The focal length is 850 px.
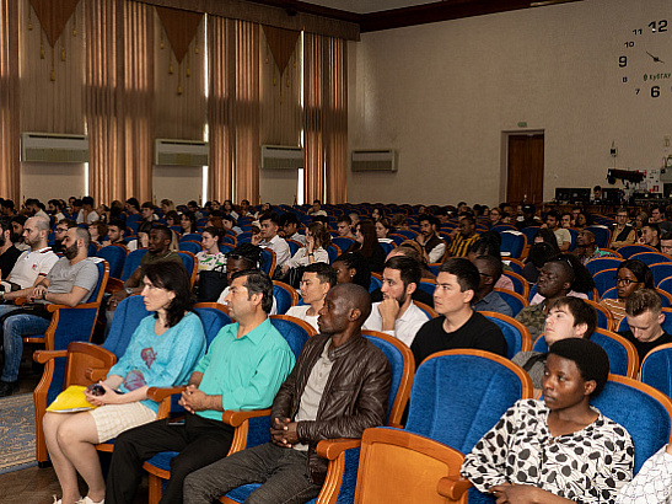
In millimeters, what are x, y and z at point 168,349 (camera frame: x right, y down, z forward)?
(-785, 458, 3955)

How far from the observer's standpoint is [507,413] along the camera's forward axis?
2.82 metres

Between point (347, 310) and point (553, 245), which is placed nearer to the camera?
point (347, 310)

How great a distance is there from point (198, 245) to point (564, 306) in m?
5.88

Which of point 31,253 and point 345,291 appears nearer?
point 345,291

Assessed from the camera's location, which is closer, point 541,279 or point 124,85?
point 541,279

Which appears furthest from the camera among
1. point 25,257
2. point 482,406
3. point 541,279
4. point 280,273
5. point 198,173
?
point 198,173

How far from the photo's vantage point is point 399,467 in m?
2.95

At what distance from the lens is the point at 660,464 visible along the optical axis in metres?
2.44

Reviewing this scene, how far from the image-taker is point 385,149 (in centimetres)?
2241

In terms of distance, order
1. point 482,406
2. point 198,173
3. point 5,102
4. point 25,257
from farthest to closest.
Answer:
point 198,173 → point 5,102 → point 25,257 → point 482,406

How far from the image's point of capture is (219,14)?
1952 cm

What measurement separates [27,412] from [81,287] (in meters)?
0.98

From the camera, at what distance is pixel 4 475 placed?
4.31 meters

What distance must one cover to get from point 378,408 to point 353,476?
26 centimetres

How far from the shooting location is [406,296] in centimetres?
440

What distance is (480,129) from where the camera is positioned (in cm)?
2060

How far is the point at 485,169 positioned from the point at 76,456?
17.7m

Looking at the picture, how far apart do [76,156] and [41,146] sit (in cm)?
78

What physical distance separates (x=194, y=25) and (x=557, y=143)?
8637mm

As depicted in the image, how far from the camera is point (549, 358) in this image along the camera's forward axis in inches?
106

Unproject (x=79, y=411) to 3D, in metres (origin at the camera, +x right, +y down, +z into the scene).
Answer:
(-1.15, 0.71, 3.76)

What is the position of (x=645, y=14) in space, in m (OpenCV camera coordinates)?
(6.39, -4.91, 17.81)
